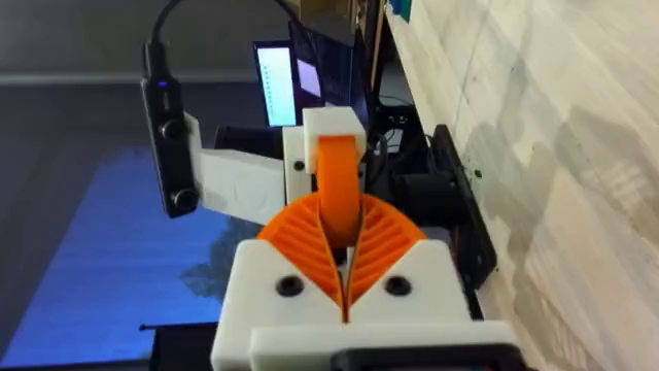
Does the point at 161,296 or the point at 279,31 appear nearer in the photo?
the point at 161,296

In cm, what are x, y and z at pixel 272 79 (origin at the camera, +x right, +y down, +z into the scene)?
(-33.0, -53.0, 200.1)

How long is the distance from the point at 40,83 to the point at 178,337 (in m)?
3.002

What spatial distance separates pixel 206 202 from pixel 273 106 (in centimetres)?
185.7

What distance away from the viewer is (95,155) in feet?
9.528

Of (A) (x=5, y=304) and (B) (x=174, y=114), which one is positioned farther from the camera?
(A) (x=5, y=304)

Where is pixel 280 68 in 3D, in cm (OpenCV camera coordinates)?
(-27.9, -57.6, 195.2)

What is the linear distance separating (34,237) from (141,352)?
116.1 cm

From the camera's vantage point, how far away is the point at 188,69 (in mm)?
3411

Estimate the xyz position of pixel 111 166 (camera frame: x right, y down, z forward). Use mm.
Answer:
(-1678, -99, 2836)

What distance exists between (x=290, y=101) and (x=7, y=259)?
2013 millimetres

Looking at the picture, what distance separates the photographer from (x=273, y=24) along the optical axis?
3157mm

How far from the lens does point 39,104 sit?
3.239 m

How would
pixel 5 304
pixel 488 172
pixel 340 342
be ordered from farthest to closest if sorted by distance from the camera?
pixel 5 304 → pixel 488 172 → pixel 340 342

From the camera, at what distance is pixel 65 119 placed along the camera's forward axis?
10.301 ft

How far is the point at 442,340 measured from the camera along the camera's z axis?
10.7 cm

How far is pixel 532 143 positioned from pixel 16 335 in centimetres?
268.4

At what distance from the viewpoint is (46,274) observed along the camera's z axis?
7.429 feet

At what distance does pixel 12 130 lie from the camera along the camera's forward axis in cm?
303.6

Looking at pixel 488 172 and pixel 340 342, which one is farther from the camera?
pixel 488 172

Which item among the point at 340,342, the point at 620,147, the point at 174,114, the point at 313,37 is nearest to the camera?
the point at 340,342

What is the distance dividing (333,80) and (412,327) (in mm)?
1085

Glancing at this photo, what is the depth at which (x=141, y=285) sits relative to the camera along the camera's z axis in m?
2.232
